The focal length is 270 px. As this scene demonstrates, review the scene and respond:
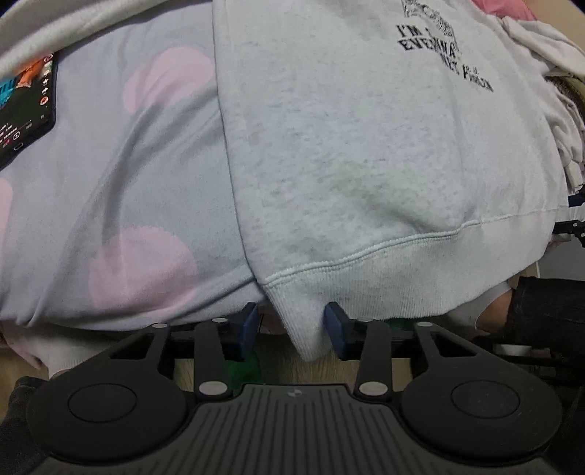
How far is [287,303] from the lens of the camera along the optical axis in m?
0.141

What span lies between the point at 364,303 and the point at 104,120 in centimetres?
20.7

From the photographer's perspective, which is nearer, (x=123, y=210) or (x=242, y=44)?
(x=123, y=210)

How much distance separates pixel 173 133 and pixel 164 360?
0.130 meters

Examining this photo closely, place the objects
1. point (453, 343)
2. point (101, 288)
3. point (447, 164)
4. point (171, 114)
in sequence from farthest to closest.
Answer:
point (447, 164) → point (171, 114) → point (101, 288) → point (453, 343)

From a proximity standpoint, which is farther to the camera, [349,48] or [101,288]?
[349,48]

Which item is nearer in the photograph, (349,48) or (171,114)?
(171,114)

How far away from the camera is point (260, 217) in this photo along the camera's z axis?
0.148 meters

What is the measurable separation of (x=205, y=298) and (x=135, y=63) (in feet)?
0.596

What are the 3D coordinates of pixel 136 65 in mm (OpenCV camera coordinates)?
(-118, -133, 146)

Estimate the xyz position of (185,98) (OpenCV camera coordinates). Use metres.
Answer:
(-0.072, -0.096, 0.151)

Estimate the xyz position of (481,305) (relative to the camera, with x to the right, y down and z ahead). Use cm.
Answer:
(31.2, 10.5, 36.5)

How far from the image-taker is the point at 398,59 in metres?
0.196

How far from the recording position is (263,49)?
0.545 feet

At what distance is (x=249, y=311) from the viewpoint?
126mm

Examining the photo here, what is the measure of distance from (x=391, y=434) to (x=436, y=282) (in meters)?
0.147

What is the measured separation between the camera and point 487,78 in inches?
10.52

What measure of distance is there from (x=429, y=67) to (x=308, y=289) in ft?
0.793

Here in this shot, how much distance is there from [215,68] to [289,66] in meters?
0.053

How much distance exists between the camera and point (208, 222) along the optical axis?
14.4cm

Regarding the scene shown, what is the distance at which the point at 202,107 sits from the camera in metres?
0.153

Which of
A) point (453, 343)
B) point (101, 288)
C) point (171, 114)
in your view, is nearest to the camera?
point (453, 343)

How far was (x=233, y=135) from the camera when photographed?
15.1cm
